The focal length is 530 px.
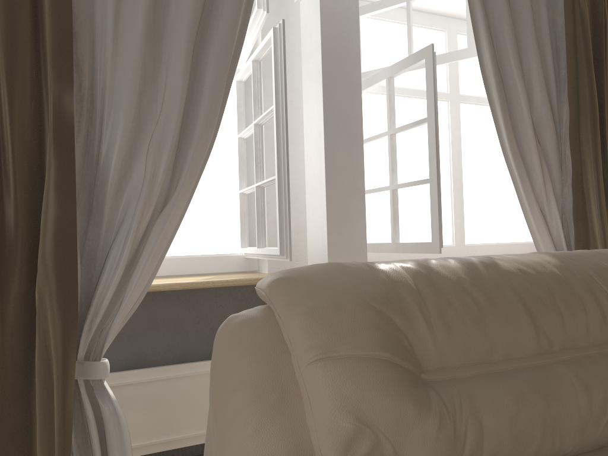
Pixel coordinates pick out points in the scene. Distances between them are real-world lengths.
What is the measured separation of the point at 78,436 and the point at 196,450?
2.98 ft

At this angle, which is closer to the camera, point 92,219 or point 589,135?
point 92,219

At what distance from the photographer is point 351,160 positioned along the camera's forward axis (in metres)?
2.34

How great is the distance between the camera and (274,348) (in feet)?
3.71

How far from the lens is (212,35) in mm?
1748

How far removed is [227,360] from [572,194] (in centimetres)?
185

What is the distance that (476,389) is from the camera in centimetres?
109

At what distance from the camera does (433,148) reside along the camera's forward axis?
229 cm

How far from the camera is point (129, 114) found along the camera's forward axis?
1.59 meters

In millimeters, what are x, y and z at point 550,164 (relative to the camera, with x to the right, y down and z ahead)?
(1120, -291, 2397)

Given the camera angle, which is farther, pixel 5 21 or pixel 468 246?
pixel 468 246

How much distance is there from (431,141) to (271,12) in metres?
1.04

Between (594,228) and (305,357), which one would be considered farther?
(594,228)

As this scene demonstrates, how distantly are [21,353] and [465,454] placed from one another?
3.95 ft

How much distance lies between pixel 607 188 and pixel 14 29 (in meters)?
2.37

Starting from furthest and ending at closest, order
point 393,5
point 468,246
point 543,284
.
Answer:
point 468,246, point 393,5, point 543,284

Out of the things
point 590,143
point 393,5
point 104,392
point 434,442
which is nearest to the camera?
point 434,442

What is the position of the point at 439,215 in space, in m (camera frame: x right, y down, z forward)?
(0.59, -0.05, 2.27)

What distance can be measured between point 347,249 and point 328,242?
0.10 metres

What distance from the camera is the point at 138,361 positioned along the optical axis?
2.28 metres

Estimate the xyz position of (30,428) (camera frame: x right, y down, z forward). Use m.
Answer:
(-0.78, 0.57, 1.50)

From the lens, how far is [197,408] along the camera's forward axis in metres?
2.27

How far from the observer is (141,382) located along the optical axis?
2.17 metres
